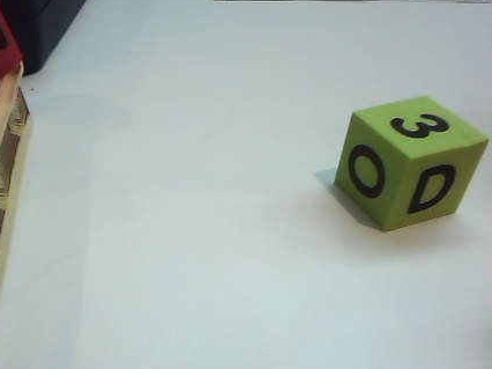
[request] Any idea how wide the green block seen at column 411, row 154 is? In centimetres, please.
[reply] 7.1 centimetres.
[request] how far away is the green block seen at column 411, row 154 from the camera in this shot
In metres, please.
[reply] 0.258 metres.
